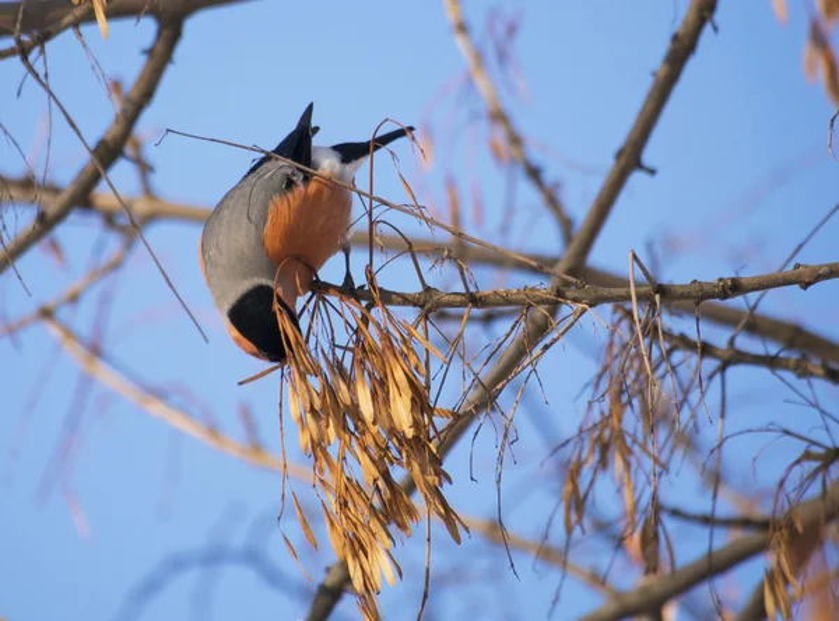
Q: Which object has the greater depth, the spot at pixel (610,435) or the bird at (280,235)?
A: bird at (280,235)
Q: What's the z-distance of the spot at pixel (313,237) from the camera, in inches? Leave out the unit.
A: 29.8
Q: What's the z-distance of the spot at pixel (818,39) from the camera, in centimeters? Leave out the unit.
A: 70.4
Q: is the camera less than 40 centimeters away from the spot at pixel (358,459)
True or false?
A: false
